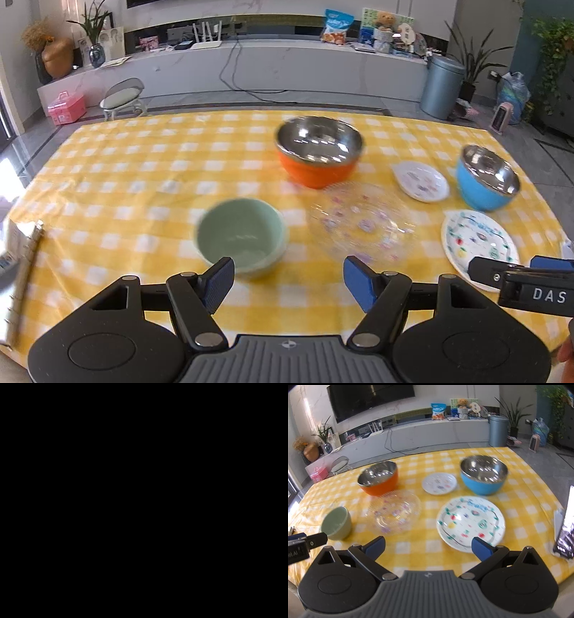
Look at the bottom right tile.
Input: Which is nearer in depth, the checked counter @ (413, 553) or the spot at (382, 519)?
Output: The checked counter @ (413, 553)
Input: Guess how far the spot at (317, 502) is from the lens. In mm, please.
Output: 449 millimetres
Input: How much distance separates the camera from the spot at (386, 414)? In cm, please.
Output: 146.9 centimetres
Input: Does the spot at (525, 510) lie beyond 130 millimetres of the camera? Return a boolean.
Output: True
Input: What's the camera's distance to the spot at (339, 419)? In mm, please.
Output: 1328 millimetres
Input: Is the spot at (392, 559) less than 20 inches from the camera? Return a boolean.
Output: True
